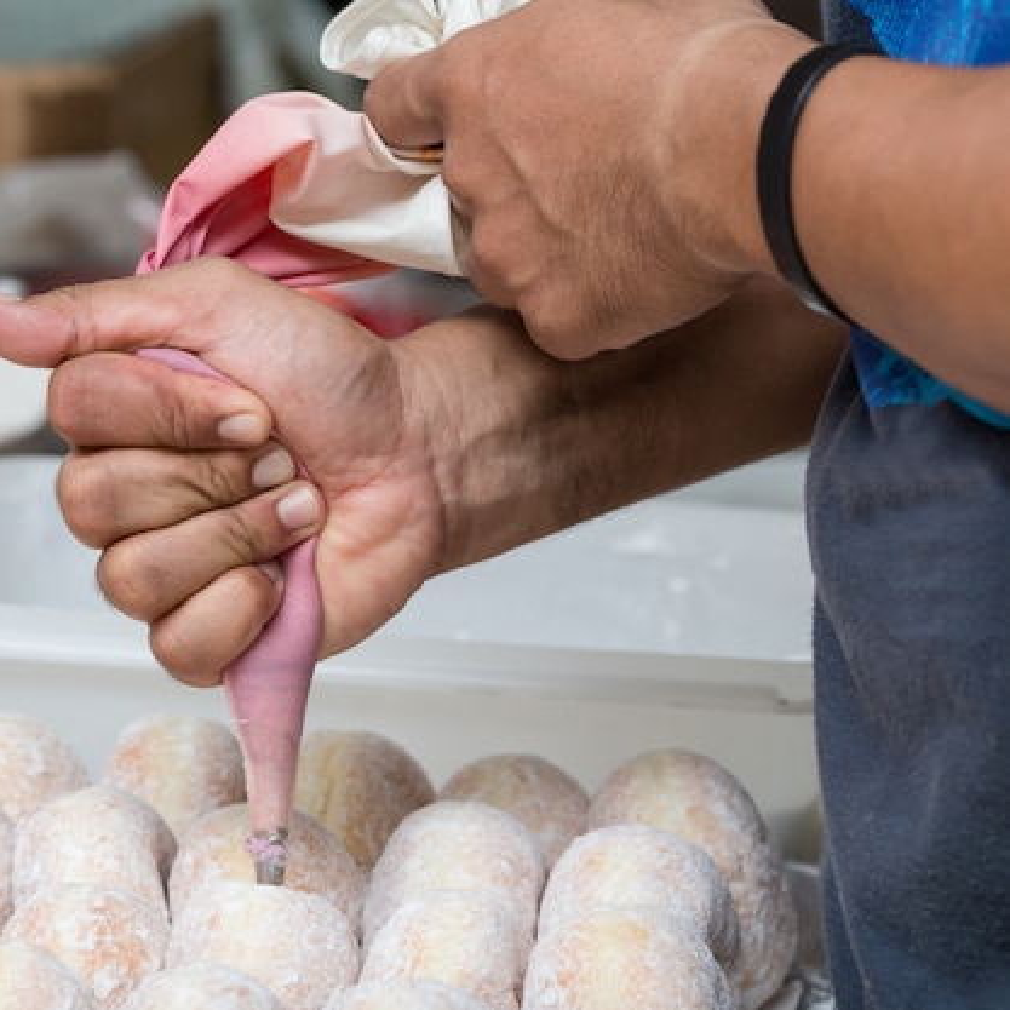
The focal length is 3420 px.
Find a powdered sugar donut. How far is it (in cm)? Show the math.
Location: (643, 885)
Opposite edges: (553, 868), (735, 907)
Size in the image = √((735 − 553)² + (907 − 868)²) = 186 px
Actual size ≈ 4.9 cm
Depth = focal length × actual size ÷ size in the image = 3420 × 4.9 ÷ 186 = 90.1 cm
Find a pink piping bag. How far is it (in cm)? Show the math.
Location: (248, 233)
Opposite edges: (255, 102), (277, 880)
Size in the image = √((277 − 255)² + (880 − 102)²) = 778 px
Actual size ≈ 21.0 cm
Depth = focal length × actual size ÷ size in the image = 3420 × 21.0 ÷ 778 = 92.3 cm
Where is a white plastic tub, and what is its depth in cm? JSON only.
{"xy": [412, 681], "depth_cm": 103.2}
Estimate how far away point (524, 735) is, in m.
1.039
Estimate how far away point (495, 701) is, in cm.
103.2
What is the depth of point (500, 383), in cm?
96.2
